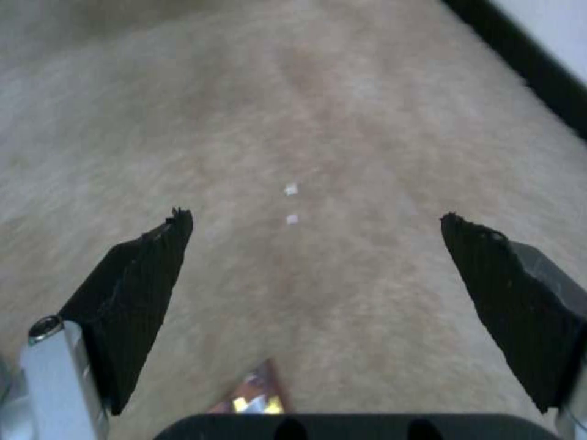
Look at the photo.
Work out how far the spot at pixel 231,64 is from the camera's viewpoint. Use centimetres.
In camera coordinates, the spot at pixel 231,64 has a depth of 37.8 centimetres.
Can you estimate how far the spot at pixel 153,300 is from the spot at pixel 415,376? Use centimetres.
The spot at pixel 415,376 and the spot at pixel 153,300 are 23.0 centimetres apart.
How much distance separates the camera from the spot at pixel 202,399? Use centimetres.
The camera is separated from the spot at pixel 202,399 by 23.4 centimetres.
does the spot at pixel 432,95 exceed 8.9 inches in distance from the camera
yes
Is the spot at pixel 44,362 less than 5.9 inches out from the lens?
yes
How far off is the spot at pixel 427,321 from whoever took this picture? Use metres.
The camera is separated from the spot at pixel 427,321 by 0.271 metres.
